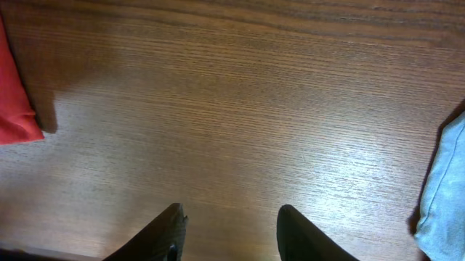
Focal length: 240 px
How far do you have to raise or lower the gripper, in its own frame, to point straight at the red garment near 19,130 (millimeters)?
26 down

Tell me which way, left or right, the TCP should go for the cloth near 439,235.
right

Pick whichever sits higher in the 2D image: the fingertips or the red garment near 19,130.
the red garment near 19,130

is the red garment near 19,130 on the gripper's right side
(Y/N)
N

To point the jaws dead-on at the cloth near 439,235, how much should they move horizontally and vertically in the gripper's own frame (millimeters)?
197 right / 112 down

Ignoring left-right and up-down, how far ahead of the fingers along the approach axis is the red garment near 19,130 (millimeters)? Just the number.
137

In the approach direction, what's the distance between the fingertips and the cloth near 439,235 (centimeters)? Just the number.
9

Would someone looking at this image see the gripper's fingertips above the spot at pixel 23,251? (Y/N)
Y

